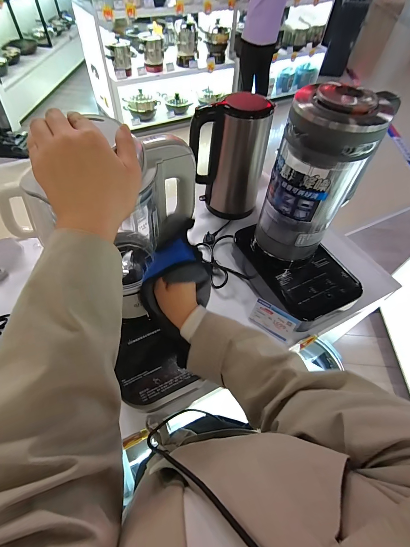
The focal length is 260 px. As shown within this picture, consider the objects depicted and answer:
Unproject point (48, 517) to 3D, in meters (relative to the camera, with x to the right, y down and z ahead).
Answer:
(-0.111, 0.174, 0.168)

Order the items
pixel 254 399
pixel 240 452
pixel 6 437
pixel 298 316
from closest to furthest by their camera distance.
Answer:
1. pixel 6 437
2. pixel 240 452
3. pixel 254 399
4. pixel 298 316

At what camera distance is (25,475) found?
0.185 meters

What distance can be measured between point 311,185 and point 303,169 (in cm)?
13.3

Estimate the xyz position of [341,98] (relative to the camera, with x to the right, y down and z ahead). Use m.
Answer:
(0.207, -0.263, 0.421)

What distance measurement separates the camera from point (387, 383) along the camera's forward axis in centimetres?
145.8

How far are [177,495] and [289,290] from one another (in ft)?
1.430

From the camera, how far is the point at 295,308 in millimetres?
553

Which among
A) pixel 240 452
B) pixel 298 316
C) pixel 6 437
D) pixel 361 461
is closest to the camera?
pixel 6 437

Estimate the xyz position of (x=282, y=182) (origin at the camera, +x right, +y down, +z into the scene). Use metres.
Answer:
(0.139, -0.161, 0.485)

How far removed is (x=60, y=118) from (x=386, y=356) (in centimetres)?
181.8

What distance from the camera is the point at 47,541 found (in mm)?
161

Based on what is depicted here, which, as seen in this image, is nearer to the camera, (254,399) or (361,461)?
(361,461)

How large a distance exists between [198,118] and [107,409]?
24.86 inches

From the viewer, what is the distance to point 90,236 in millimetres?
231

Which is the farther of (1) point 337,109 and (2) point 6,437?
(1) point 337,109

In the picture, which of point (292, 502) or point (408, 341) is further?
point (408, 341)

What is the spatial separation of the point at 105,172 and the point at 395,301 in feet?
5.690

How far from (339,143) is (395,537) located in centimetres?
46.2

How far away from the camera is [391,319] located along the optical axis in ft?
4.940

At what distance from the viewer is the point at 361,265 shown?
2.392 feet

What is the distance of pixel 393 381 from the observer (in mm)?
1434

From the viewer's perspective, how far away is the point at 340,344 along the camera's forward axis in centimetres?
172.7
